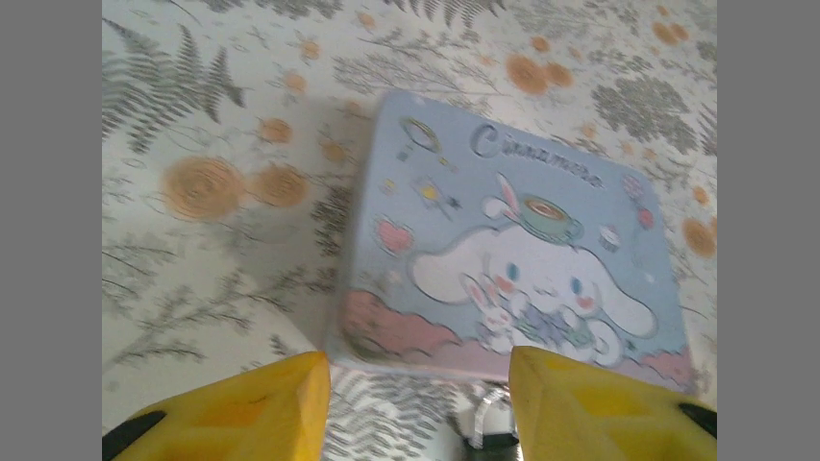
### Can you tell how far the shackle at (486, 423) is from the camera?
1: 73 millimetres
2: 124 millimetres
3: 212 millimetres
3

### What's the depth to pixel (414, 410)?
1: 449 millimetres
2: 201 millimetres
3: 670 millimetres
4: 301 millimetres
2

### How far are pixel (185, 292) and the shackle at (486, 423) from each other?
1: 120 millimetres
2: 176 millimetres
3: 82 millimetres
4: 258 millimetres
2

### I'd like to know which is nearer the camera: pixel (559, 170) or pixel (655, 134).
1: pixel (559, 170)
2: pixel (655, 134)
1

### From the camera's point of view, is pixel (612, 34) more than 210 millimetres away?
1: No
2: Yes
2

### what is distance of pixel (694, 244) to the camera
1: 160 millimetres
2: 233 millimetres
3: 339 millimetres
3

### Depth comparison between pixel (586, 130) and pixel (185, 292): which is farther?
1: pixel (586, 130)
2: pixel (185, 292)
1

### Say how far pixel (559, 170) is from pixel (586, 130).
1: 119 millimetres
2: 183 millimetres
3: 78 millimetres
2

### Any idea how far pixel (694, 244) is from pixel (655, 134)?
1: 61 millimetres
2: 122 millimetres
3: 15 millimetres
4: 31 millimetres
2

